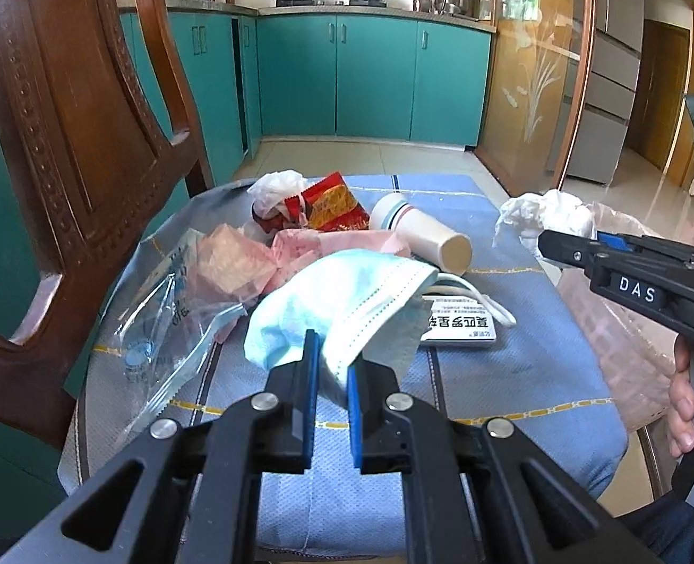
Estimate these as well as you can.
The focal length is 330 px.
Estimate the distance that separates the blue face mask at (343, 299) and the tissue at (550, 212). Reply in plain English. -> ~15.4 centimetres
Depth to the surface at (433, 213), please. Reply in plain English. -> Approximately 37.7 centimetres.
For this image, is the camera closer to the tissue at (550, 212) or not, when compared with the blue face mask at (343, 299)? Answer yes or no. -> no
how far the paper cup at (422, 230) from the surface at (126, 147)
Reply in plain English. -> They're about 26.3 centimetres apart.
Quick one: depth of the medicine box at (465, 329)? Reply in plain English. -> About 22.2 centimetres.
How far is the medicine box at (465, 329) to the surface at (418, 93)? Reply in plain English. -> About 168.7 centimetres.
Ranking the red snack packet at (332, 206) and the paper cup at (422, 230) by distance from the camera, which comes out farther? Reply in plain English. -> The red snack packet sits farther back.
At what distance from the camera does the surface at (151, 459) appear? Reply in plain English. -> 5.1 centimetres, roughly.
